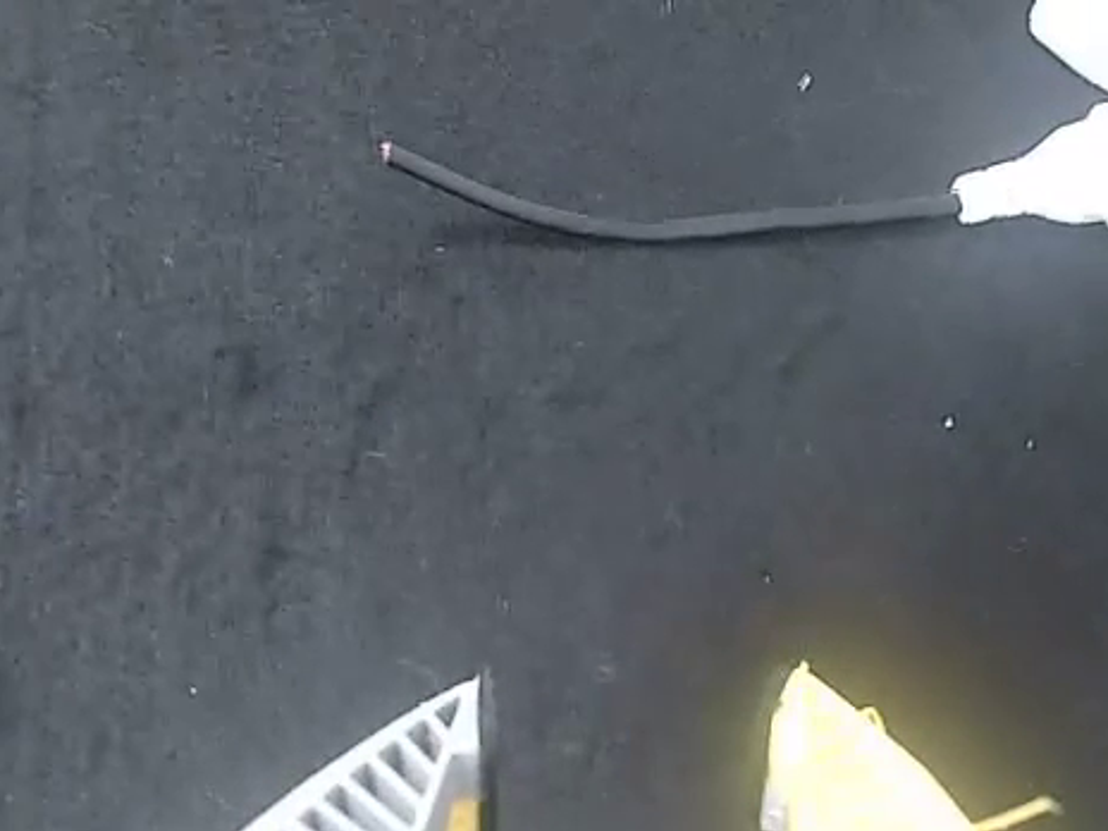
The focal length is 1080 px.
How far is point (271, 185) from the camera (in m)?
0.242
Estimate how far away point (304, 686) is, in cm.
21.0
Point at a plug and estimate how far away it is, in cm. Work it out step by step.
Location: (1085, 173)
Endpoints: (1047, 136), (1090, 221)
Size in the image = √((1090 − 1047)² + (221 − 136)²) = 95 px
Actual size ≈ 2.2 cm
Distance from the camera = focal length × actual size ÷ size in the image = 1080 × 2.2 ÷ 95 = 25.0 cm
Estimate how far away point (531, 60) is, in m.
0.255
